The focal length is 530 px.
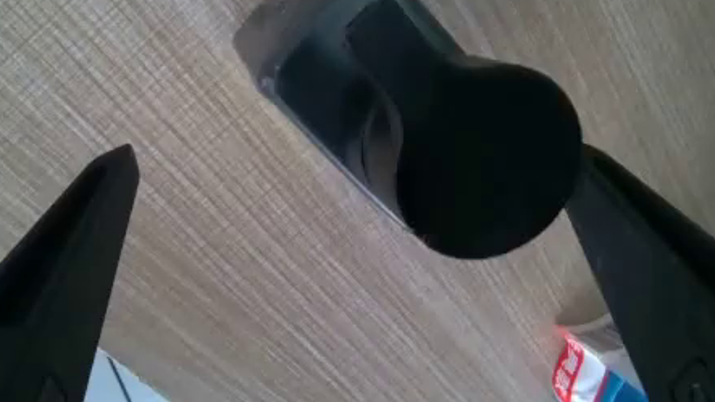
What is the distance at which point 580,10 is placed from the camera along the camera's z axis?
22.7cm

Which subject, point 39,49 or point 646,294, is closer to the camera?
point 646,294

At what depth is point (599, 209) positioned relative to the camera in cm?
10.7

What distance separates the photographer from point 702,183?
28.5 cm

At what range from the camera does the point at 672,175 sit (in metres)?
0.276

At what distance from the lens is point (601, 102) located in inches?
9.74

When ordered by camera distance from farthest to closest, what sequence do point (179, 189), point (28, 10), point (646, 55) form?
point (646, 55) > point (179, 189) > point (28, 10)

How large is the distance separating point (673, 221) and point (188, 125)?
0.153 m

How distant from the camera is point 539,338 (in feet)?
0.951

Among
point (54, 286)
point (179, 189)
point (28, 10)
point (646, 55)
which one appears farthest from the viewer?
point (646, 55)

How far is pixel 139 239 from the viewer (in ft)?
0.652

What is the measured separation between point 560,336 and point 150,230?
0.220 metres

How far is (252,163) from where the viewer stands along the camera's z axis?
0.203m

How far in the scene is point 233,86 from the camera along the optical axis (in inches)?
7.45

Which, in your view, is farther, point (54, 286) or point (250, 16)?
point (250, 16)

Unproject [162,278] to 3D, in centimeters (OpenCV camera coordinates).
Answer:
(-8.0, 3.2, 20.7)

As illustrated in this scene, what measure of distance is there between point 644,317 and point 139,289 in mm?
176

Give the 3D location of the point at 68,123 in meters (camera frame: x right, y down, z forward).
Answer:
(-0.102, -0.027, 0.175)

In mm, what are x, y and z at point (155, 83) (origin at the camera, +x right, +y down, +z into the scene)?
(-72, -42, 180)

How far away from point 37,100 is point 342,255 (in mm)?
134

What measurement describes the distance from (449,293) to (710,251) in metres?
0.174

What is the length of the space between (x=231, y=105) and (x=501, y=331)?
18.0 cm

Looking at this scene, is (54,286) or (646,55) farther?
(646,55)
